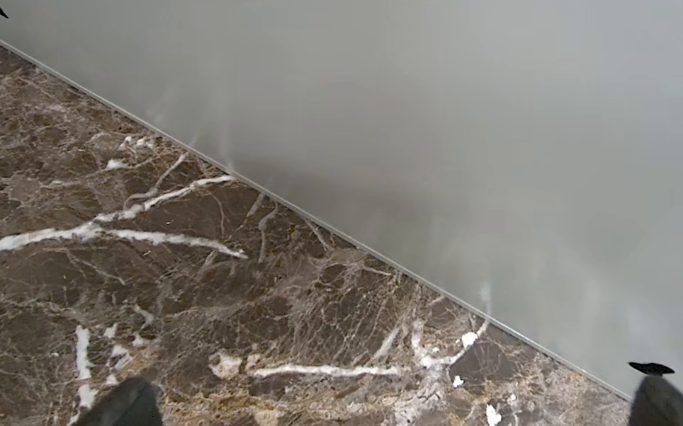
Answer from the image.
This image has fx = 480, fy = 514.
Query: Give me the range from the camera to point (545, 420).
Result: It's roughly 0.280 meters from the lens.
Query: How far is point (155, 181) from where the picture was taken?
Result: It's roughly 0.312 meters from the lens.
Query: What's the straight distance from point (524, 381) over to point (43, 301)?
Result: I get 0.273 meters.
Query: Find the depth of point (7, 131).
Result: Somewhere near 0.317 meters.
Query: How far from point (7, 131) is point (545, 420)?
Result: approx 0.362 meters
